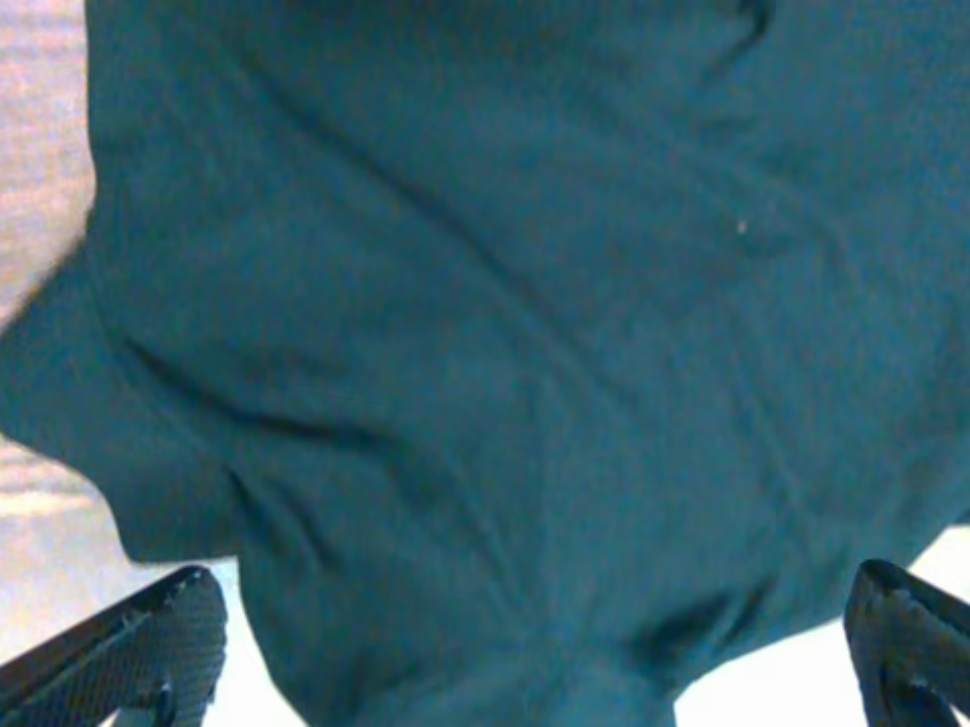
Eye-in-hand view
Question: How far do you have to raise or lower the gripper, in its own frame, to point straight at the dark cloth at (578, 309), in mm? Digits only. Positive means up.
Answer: -47

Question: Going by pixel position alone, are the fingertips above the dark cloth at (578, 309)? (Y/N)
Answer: N

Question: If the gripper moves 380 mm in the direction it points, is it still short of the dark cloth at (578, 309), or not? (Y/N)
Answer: N

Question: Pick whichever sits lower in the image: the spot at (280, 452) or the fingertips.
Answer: the fingertips

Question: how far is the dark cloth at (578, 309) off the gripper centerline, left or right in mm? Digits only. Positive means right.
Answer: 28

